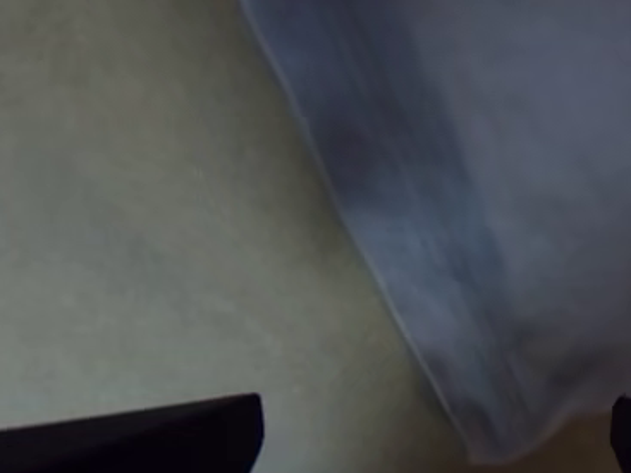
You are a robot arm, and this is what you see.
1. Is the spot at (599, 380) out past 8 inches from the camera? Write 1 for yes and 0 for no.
0
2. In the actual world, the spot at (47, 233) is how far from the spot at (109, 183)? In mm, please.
About 25 millimetres.
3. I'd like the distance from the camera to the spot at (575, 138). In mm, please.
Around 111 millimetres.
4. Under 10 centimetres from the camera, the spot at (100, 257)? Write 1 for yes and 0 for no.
0
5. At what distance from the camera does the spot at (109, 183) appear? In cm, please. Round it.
The camera is 13 centimetres from the spot at (109, 183).
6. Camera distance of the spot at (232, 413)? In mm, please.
I'd estimate 98 millimetres.
